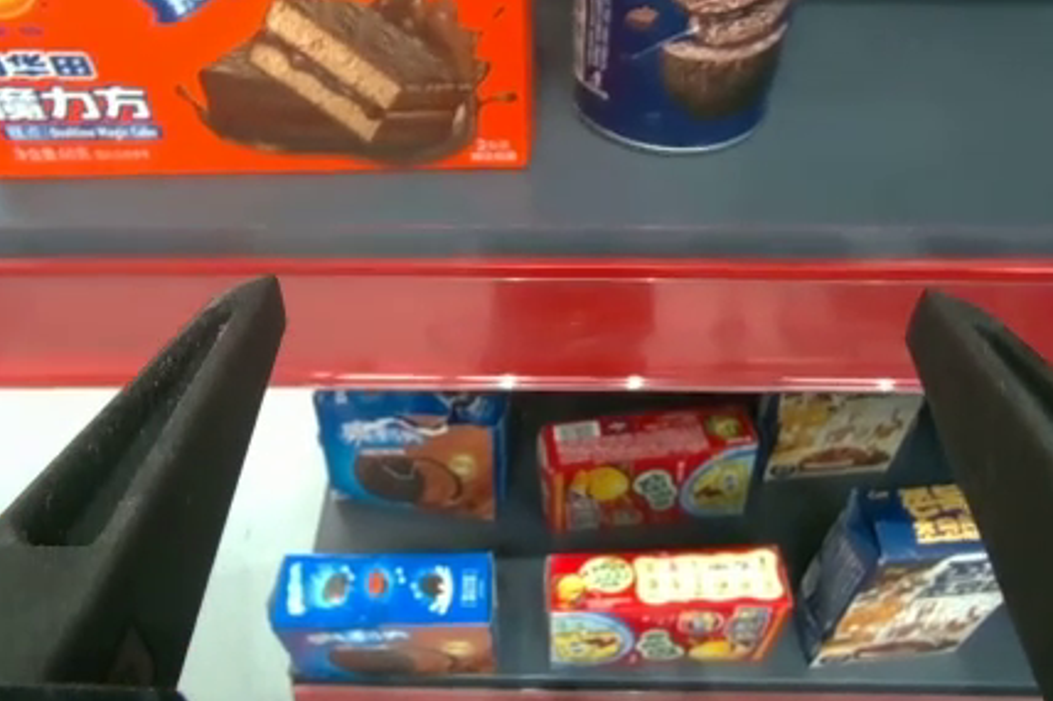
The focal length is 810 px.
What depth does the camera see the red shelf lip near (638, 323) at? Tell me briefly.
Answer:
I'd estimate 9.1 inches.
Please estimate the real-world length of the red box near (643, 606), taking its longest visible dimension. Tell me briefly.
Answer:
Somewhere around 5.7 inches.
What distance is the red box near (643, 606) from the camera at? Tell me briefly.
Answer:
Approximately 19.0 inches.
how far away is the orange box near (141, 38) from the red box near (643, 606)
Tell me briefly.
Answer:
Around 15.6 inches.
